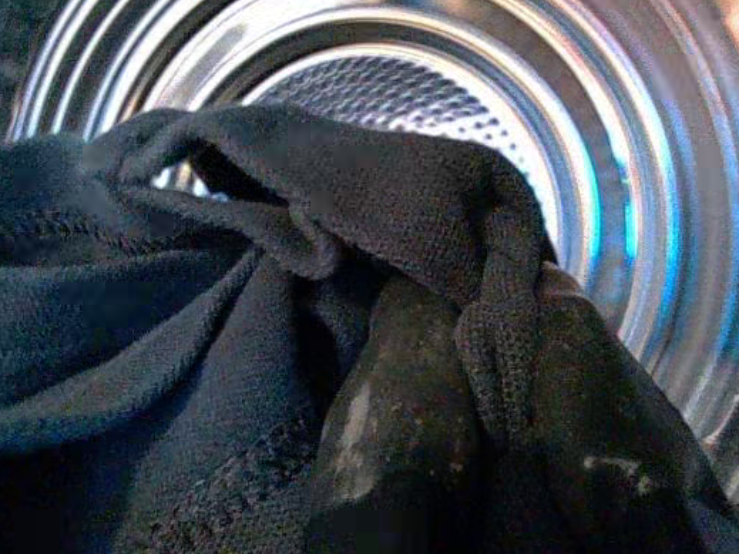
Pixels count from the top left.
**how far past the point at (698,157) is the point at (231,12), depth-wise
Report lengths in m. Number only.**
0.078

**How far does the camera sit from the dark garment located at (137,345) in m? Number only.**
0.091

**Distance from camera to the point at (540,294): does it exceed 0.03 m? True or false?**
True.

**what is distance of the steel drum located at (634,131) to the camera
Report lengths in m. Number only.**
0.407

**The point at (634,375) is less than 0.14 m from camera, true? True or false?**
True.

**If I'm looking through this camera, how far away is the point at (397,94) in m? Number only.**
0.463

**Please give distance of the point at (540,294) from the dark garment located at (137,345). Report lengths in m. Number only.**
0.061

